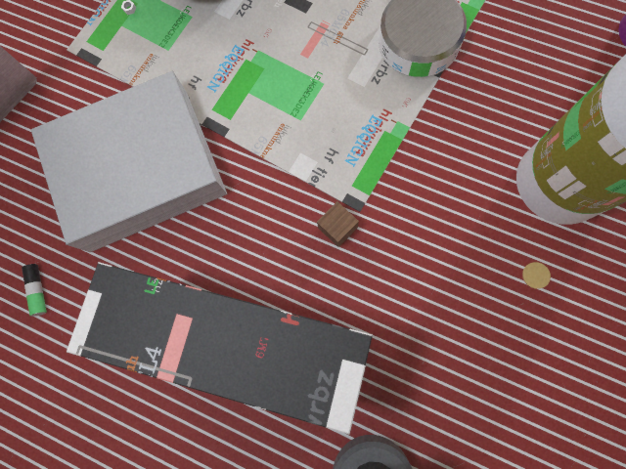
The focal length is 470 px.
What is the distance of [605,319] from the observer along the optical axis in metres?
0.427

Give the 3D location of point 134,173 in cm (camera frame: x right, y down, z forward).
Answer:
(-16.8, -5.7, 43.7)

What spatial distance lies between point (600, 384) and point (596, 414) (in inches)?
1.04

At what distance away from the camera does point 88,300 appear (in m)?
0.306

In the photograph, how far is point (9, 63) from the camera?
450mm

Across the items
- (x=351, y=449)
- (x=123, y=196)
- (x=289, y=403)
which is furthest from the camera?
(x=123, y=196)

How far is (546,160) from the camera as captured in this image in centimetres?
39.2

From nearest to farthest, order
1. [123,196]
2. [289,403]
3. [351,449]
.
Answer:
1. [289,403]
2. [351,449]
3. [123,196]

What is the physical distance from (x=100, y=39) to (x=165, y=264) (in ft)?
0.886

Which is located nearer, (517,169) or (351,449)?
(351,449)

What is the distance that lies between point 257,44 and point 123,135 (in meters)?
0.176

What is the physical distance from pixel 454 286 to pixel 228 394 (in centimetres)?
24.7

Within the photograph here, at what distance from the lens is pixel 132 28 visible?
521 millimetres

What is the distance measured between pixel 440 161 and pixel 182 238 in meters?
0.271

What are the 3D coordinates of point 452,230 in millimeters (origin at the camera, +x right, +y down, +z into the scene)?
(136, -4, 453)

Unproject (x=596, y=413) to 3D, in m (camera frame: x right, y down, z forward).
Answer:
(0.250, 0.159, 0.411)

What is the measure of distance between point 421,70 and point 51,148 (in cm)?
37.1

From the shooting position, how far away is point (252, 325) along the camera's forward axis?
29.6cm

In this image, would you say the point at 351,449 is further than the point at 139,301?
Yes

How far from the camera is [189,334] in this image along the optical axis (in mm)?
297

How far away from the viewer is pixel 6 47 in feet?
1.734

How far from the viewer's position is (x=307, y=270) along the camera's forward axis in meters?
0.454

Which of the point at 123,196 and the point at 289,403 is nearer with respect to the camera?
the point at 289,403
